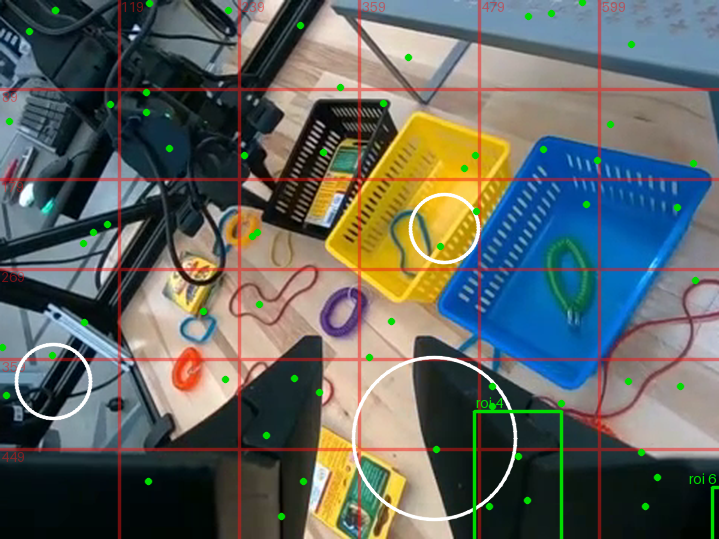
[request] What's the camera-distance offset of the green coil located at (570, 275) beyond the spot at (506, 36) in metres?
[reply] 0.084 m
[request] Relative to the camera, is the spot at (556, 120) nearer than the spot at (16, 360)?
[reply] yes
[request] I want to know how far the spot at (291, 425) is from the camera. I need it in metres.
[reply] 0.065 m
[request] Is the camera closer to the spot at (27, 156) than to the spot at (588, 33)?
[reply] no
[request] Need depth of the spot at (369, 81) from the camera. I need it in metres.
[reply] 0.603 m
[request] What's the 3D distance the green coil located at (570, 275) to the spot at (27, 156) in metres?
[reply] 1.279 m
